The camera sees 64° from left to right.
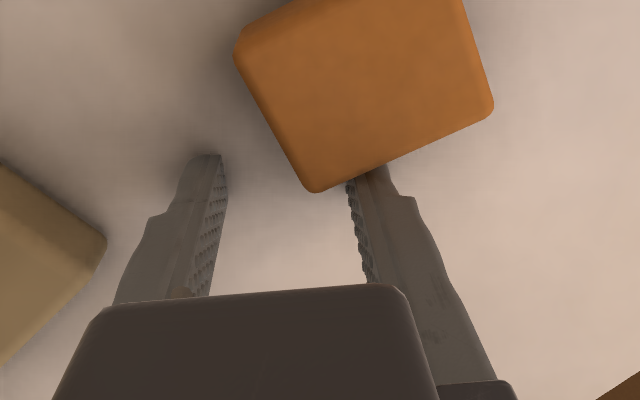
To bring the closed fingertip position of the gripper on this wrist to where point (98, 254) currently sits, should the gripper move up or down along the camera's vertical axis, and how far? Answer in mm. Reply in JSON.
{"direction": "down", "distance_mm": 26}

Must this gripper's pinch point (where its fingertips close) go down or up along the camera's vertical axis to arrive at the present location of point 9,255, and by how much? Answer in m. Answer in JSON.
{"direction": "down", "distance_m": 0.025}

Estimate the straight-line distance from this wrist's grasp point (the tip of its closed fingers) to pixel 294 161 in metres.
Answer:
0.034

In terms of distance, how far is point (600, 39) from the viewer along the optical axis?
0.502 ft

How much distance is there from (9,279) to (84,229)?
0.025 metres

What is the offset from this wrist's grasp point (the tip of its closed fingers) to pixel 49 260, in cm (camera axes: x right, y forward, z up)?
(-6.8, -1.8, -2.7)

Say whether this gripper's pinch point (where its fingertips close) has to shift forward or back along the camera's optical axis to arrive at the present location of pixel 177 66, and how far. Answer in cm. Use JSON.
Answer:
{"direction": "back", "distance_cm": 1.8}

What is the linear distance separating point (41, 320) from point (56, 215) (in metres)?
0.033

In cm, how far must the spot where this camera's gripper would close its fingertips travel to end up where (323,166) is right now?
3.5

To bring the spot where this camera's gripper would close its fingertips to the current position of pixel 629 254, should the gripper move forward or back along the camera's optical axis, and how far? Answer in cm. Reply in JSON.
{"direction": "forward", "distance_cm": 2.4}

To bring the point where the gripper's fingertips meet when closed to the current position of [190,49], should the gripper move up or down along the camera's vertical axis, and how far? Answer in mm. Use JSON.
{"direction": "up", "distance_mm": 34}

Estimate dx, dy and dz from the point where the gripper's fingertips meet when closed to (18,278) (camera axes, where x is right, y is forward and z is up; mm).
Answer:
(-78, -16, -32)

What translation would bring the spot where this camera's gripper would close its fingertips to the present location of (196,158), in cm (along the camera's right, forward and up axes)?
(-2.7, -0.9, 0.4)

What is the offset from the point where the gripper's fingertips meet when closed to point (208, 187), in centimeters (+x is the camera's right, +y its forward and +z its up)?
(-2.0, -2.5, -0.6)

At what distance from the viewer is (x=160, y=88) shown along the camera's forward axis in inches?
6.00

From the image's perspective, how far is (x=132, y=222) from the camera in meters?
0.174

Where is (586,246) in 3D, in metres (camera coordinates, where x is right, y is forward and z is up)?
(0.098, 0.190, -0.017)

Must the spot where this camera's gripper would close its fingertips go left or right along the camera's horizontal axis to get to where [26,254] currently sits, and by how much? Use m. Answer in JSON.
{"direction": "left", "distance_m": 0.074}

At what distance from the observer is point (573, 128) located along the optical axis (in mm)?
166

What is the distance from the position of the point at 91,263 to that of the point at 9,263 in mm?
22
